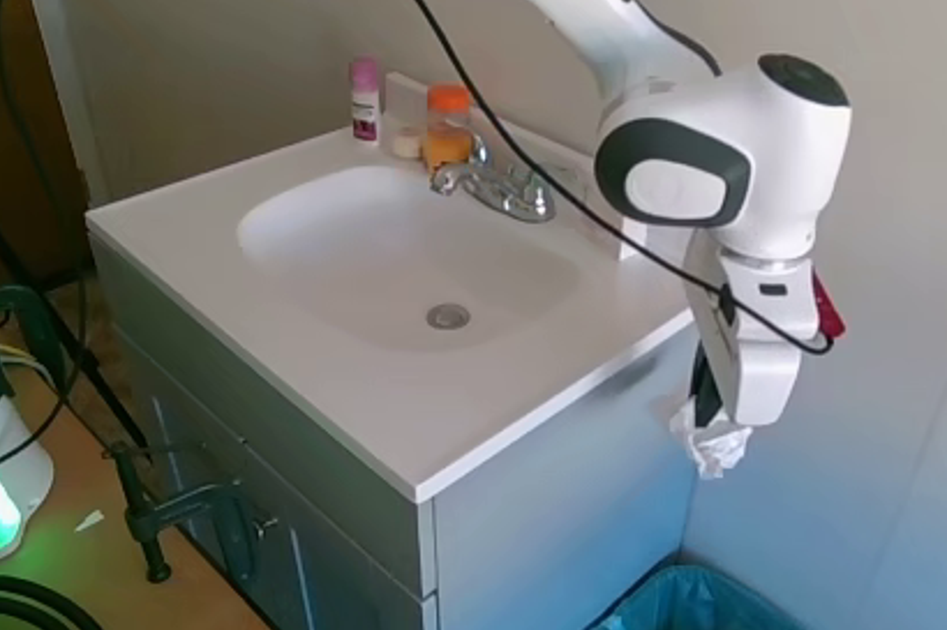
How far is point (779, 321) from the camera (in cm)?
65.4
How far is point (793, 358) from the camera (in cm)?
67.0
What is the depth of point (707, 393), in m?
0.793
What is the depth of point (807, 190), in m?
0.634
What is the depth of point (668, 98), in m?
0.625
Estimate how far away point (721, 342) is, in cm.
72.7
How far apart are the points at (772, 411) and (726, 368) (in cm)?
5.0
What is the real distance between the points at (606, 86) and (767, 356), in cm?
23.8
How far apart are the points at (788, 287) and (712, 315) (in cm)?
9.4
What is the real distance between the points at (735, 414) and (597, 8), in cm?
32.2
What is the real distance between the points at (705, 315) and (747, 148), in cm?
19.0
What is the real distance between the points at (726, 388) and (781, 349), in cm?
6.2
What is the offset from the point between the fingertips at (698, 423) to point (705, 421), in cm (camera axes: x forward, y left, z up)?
-1.4, -0.4, 0.4
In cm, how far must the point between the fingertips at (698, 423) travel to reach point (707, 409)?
3.2
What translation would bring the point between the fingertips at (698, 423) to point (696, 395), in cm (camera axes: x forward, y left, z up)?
-2.4, 0.6, 2.8
